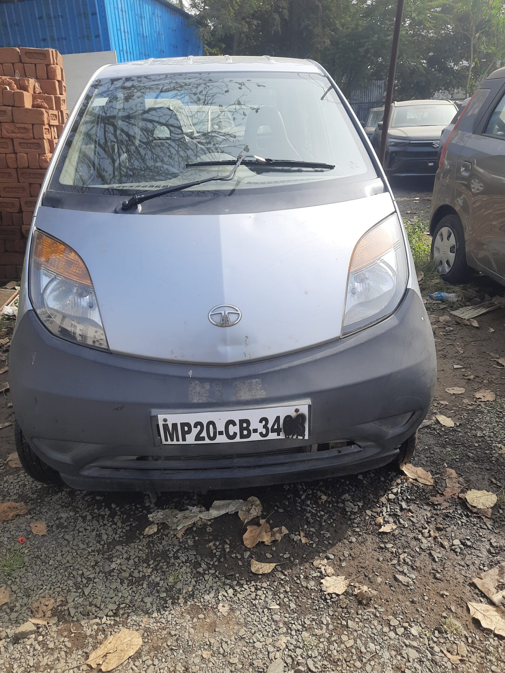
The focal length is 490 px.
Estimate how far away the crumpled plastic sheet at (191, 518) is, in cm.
173.5
